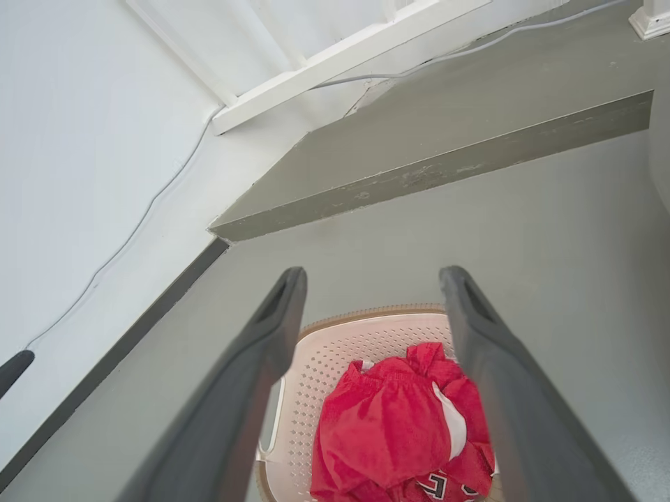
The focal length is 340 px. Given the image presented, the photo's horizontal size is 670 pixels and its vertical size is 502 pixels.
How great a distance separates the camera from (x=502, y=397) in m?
0.066

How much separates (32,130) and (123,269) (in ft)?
1.116

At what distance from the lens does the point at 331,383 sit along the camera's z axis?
0.513 m

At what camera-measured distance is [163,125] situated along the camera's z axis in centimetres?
74.6

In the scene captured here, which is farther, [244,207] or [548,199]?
[244,207]

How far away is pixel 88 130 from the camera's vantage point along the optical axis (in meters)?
0.690

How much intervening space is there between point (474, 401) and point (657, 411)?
0.601 ft

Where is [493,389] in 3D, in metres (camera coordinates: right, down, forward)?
(0.034, 0.029, 0.069)

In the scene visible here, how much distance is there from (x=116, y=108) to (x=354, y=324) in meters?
0.640

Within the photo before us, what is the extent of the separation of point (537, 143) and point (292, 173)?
528mm

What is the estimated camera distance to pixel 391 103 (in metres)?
0.761

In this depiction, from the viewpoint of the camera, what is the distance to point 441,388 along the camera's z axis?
415 mm

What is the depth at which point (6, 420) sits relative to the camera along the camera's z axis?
0.879m

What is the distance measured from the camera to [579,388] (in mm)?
363

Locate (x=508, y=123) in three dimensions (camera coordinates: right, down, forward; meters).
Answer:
(0.287, -0.210, 0.534)

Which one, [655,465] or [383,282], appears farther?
[383,282]

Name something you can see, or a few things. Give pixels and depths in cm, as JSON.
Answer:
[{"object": "dark baseboard", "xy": [111, 362], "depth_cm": 95.8}, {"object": "basket", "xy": [348, 335], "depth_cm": 46.9}]

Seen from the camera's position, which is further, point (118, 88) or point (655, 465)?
point (118, 88)
